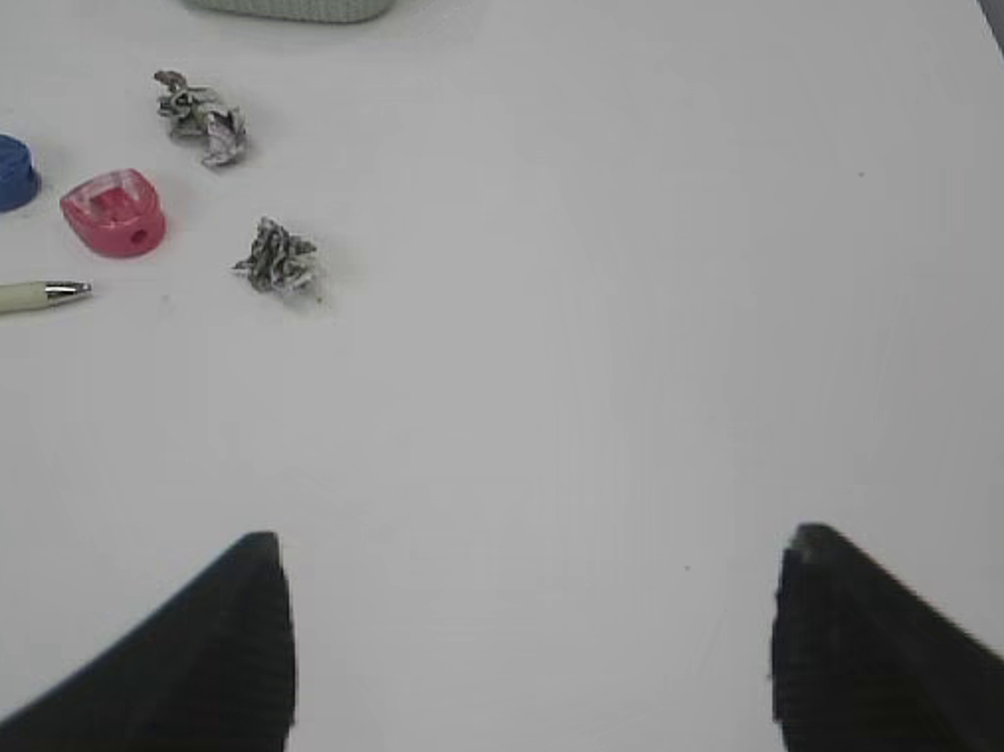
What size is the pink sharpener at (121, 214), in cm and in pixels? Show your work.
Actual size ≈ 3.7 cm
Edge pixels: (79, 236), (157, 197)
Apparent size = √((157 - 79)² + (236 - 197)²) = 87 px
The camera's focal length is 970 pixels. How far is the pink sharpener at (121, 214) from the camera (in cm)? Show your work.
Distance = focal length × actual size / apparent size = 970 × 3.7 / 87 = 41.3 cm
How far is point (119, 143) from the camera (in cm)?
47.9
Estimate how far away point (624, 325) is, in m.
0.440
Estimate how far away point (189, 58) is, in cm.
52.2
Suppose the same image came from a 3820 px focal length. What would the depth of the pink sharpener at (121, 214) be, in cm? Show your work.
Distance = focal length × actual size / apparent size = 3820 × 3.7 / 87 = 162.5 cm
